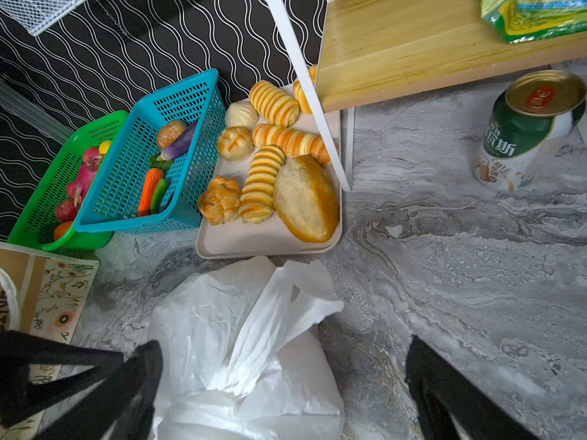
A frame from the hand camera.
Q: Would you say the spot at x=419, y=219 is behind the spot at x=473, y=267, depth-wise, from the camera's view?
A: Yes
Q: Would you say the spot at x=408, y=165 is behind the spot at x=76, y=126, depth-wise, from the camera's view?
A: No
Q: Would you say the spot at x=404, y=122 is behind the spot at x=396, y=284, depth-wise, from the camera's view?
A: Yes
